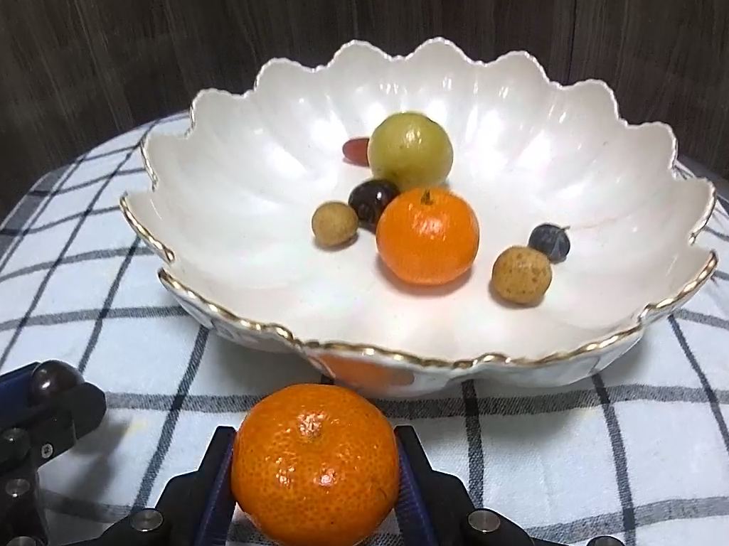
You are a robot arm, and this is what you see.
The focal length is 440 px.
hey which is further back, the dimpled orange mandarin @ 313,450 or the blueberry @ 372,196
the blueberry
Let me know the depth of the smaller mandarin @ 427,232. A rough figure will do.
17 centimetres
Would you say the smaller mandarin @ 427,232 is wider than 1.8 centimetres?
yes
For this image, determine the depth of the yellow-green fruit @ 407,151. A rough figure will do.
21 centimetres
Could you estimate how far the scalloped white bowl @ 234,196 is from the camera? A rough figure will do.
24 centimetres
